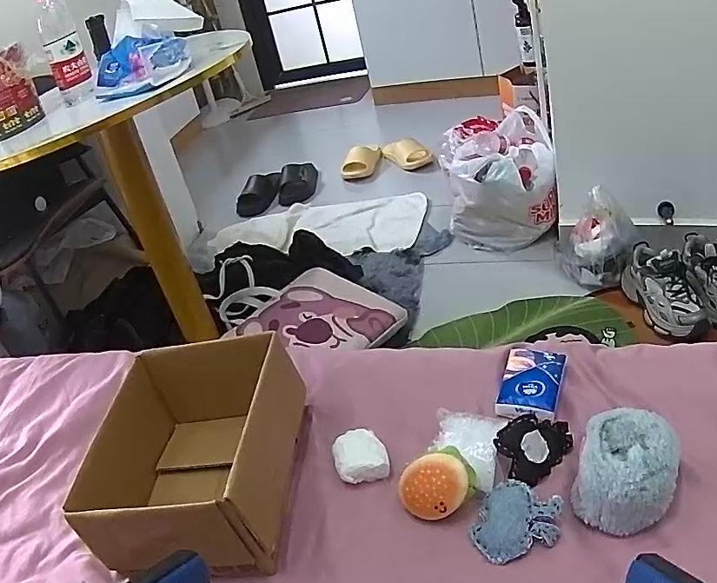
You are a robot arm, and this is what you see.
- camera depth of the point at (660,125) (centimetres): 125
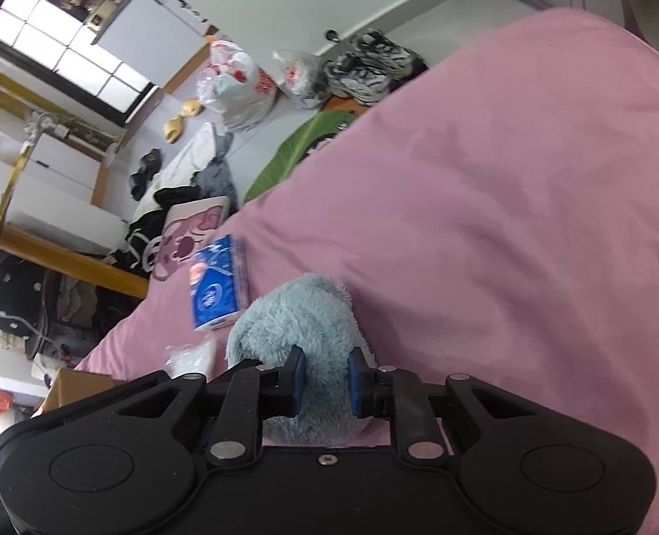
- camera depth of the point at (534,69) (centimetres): 17
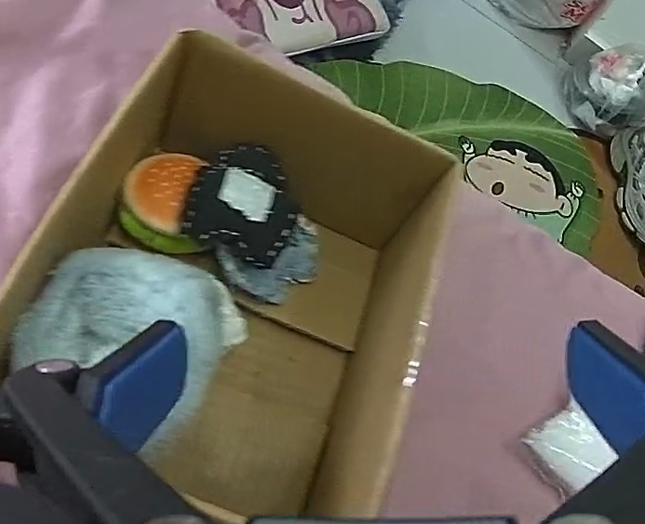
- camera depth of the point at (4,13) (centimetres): 36
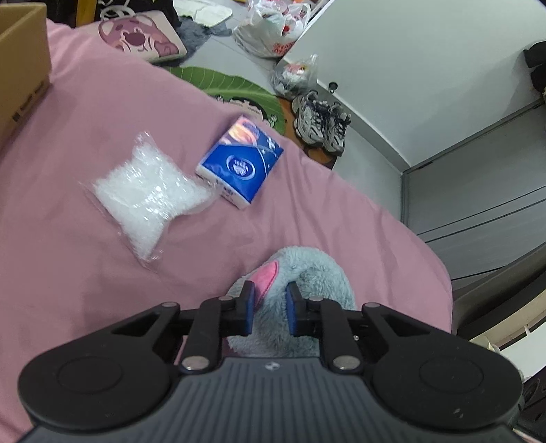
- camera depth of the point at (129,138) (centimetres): 17
